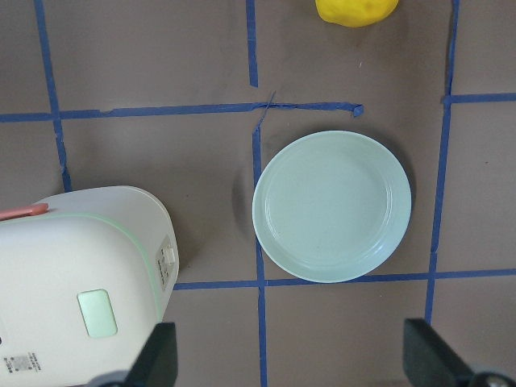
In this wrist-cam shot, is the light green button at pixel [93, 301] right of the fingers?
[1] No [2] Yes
1
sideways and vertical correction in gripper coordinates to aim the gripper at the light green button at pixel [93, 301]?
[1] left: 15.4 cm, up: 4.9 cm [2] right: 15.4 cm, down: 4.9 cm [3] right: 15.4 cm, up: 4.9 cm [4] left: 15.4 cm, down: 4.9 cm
4
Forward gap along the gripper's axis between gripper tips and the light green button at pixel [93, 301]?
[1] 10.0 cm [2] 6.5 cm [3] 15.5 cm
3
